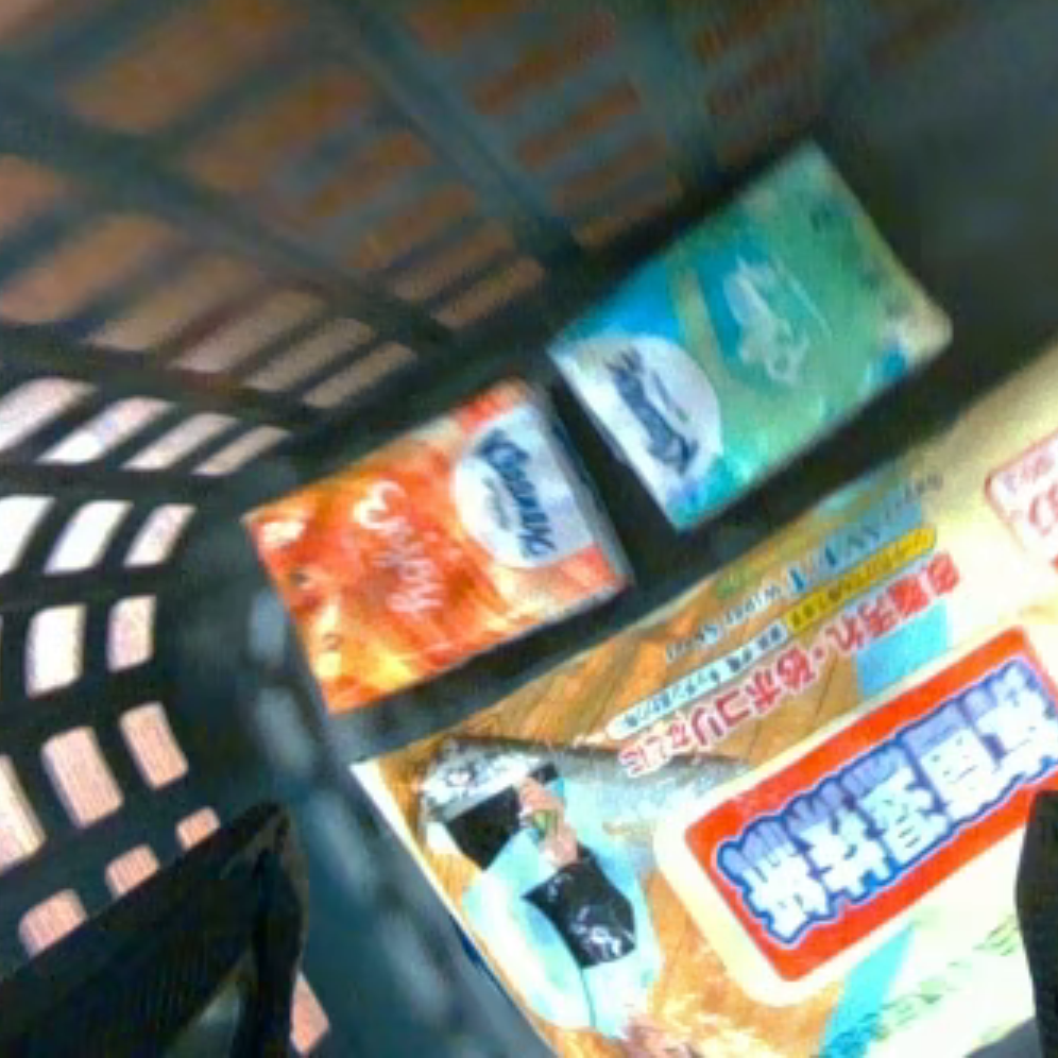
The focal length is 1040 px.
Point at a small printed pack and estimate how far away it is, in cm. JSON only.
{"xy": [434, 549], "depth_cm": 23.4}
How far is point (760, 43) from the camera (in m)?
0.192
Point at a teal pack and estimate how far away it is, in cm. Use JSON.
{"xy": [769, 323], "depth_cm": 22.3}
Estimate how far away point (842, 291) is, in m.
0.221
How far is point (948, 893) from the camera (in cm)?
22.1
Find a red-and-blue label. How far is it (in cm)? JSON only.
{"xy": [839, 839], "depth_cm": 21.9}
